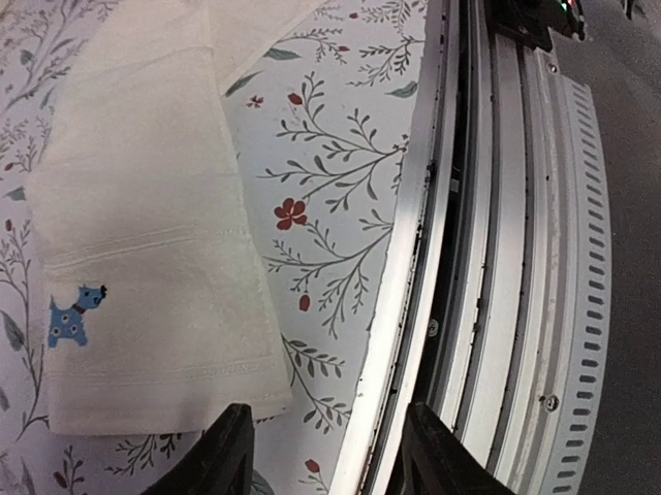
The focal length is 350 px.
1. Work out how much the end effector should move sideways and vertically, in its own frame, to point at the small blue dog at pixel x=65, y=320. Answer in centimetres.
left 15.1 centimetres, then down 2.2 centimetres
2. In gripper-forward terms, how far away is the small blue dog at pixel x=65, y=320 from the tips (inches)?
2.5 inches
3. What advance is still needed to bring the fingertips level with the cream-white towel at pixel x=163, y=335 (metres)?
0.068 metres
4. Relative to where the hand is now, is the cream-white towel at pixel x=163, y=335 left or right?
left
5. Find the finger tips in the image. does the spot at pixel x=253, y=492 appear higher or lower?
lower
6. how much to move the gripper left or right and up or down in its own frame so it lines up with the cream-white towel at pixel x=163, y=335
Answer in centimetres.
left 8.7 centimetres, then down 3.0 centimetres
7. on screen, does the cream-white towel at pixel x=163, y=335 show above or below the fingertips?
above
